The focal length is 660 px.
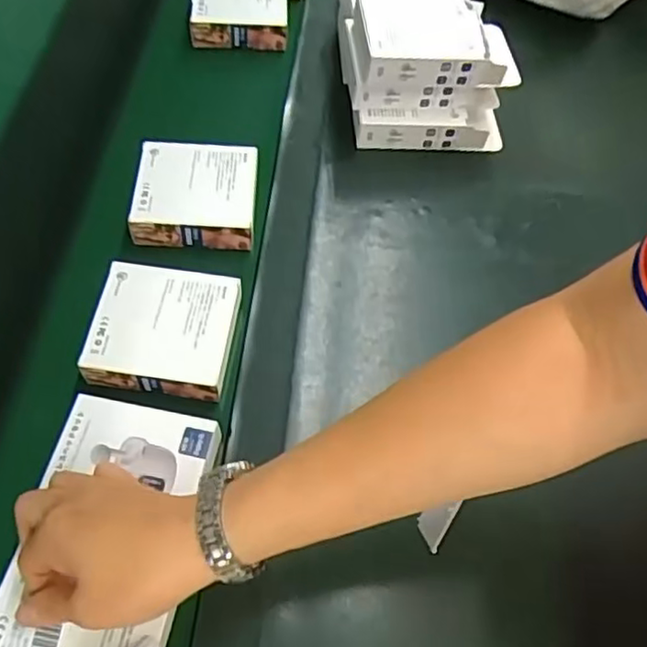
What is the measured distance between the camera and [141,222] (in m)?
0.507

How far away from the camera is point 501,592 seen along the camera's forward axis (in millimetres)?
471

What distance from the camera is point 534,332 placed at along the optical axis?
1.018 ft

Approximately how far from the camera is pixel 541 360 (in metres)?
0.302

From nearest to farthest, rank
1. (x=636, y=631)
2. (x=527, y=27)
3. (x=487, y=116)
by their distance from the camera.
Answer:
(x=636, y=631) < (x=487, y=116) < (x=527, y=27)

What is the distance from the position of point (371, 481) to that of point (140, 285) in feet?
0.810

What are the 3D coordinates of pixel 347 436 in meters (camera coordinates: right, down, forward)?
(0.011, 0.054, 0.315)

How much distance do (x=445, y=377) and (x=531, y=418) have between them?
0.142ft

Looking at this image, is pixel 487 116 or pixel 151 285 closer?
pixel 151 285

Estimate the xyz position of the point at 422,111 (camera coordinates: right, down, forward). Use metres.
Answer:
(0.088, -0.189, 0.593)

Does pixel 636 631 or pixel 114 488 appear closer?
pixel 114 488

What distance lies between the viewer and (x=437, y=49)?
0.546 m

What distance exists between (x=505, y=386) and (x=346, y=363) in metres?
0.189

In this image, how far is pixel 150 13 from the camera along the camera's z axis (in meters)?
1.591

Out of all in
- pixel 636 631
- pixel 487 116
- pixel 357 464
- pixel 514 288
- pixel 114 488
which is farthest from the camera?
pixel 487 116

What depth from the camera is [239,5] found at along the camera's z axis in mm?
658

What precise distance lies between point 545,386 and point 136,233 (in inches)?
13.50

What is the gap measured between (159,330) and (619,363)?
29.4 cm

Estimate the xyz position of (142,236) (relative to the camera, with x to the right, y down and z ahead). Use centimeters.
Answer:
(-14.4, -6.9, 51.8)

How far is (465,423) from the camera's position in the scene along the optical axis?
30.7 centimetres

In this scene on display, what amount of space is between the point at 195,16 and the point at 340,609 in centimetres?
55.6

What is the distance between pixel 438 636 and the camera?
466mm

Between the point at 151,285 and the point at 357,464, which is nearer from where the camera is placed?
the point at 357,464
